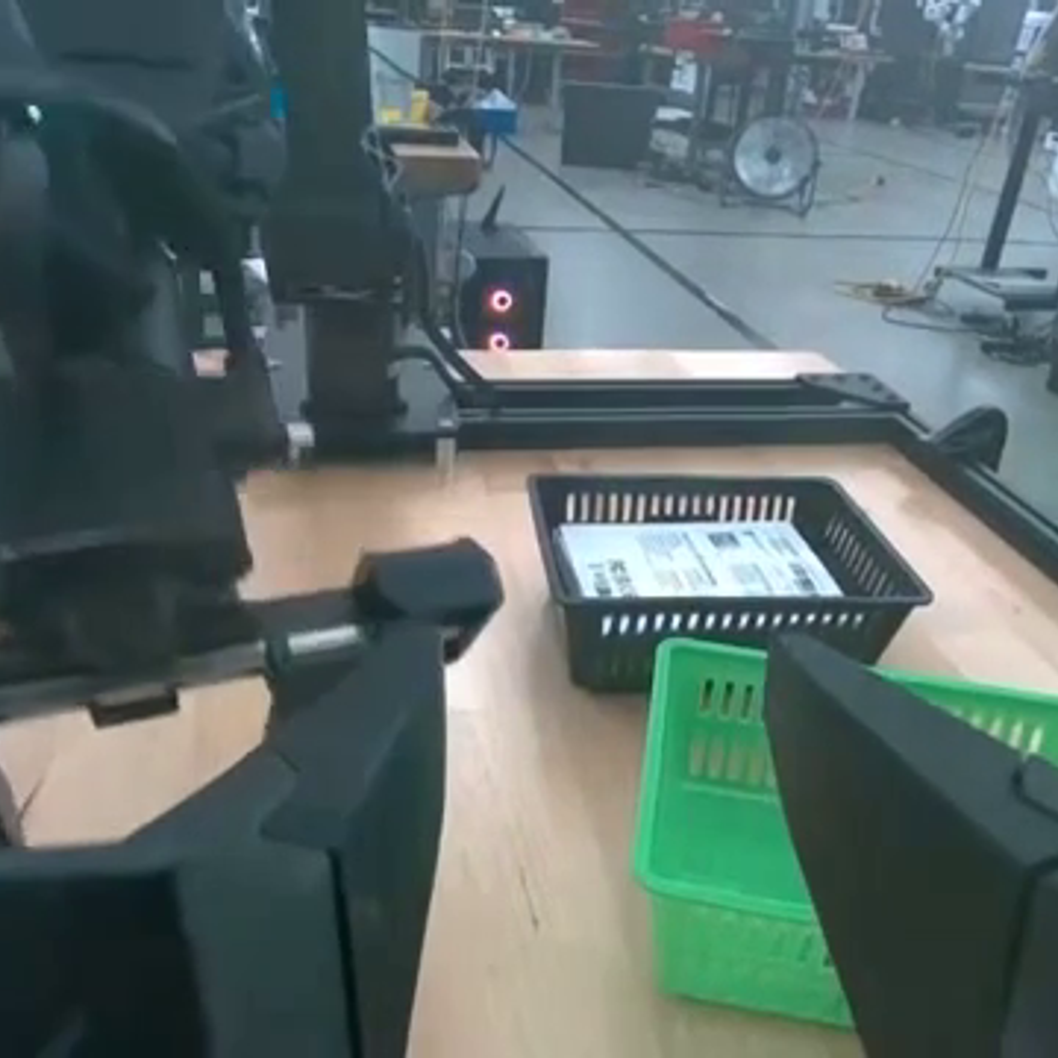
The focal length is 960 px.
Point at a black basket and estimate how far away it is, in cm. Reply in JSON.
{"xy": [615, 630], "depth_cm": 37.4}
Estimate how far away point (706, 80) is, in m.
4.939
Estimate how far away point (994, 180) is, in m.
4.418
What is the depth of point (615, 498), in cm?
45.5
